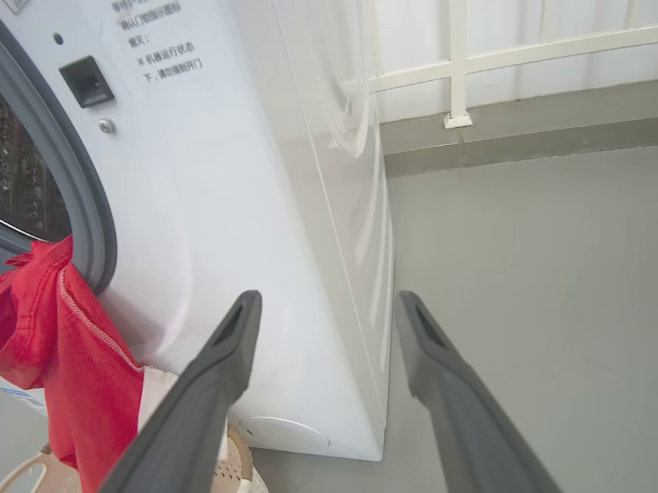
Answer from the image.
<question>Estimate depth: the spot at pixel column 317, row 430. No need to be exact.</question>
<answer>36 cm</answer>
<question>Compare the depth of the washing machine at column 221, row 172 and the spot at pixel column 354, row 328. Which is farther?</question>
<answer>the spot at pixel column 354, row 328</answer>
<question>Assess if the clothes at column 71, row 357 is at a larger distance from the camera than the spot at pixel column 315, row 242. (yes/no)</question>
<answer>yes</answer>
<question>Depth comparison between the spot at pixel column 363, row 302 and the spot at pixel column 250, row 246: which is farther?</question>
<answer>the spot at pixel column 363, row 302</answer>
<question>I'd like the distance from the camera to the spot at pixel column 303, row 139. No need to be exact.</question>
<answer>19 cm</answer>
